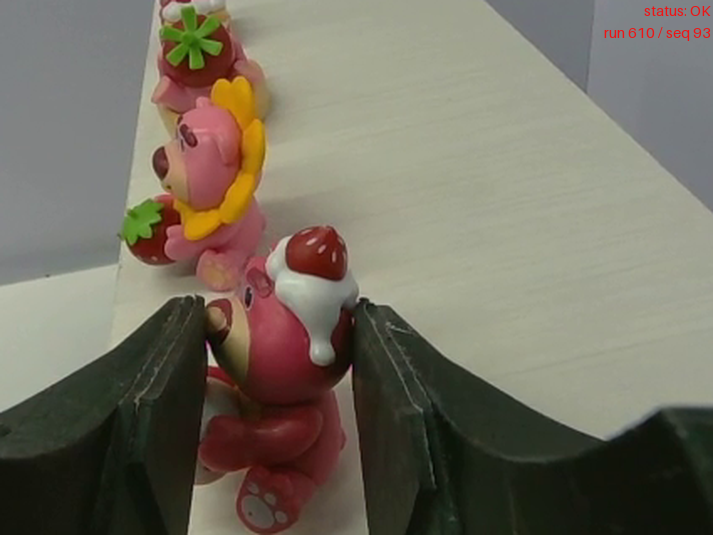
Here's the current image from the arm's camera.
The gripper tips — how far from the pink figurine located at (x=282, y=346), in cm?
2.7
